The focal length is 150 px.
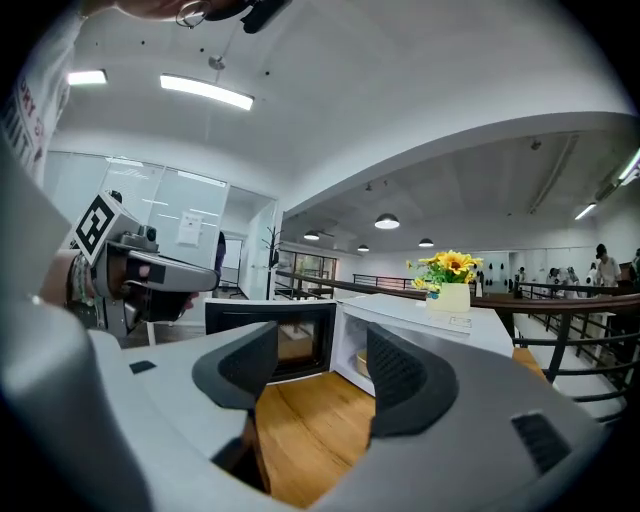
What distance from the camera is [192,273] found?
5.01 inches

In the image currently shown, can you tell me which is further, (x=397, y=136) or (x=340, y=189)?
(x=340, y=189)

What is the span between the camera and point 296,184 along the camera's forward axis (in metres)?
2.335

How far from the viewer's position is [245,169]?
211.0 cm

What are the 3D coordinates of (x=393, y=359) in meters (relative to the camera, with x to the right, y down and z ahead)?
(0.036, 0.053, 0.062)

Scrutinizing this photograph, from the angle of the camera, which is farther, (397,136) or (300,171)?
(300,171)

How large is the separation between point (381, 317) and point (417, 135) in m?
1.262

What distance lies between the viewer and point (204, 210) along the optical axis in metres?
1.794

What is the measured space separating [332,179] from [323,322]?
1582mm

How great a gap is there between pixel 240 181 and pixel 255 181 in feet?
0.803

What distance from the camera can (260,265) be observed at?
2.486 m

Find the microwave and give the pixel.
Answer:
(420,321)

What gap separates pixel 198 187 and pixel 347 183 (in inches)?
81.44

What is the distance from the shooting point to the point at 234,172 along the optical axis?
2009mm

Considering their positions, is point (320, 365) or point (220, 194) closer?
point (320, 365)

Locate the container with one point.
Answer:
(362, 365)

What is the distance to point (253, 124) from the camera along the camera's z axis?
5.875 ft

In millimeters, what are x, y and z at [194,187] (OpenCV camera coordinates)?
(-1811, -942, 1694)

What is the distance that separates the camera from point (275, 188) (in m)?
2.419
